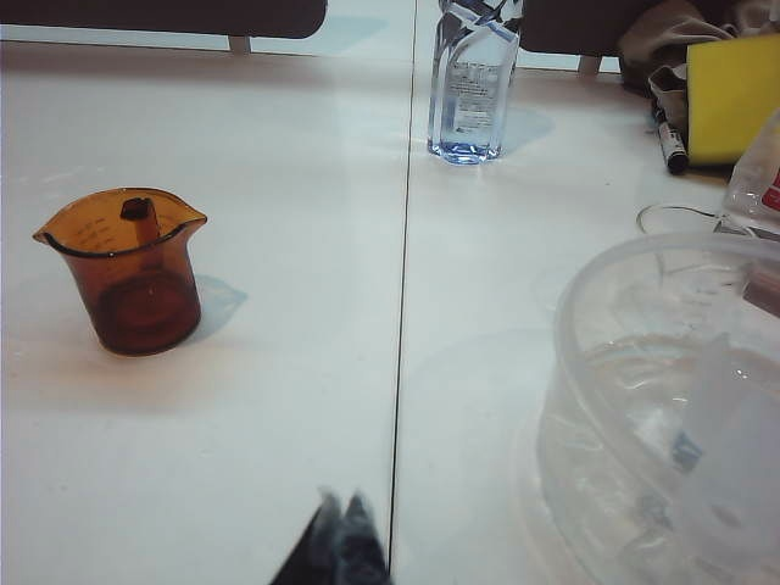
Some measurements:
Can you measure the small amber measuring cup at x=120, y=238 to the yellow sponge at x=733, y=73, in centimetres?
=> Around 44.4 centimetres
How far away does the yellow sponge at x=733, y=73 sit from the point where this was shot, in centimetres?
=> Around 42.5 centimetres
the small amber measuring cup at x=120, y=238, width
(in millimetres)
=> Around 65 millimetres
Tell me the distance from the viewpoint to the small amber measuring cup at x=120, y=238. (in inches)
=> Around 10.6 inches
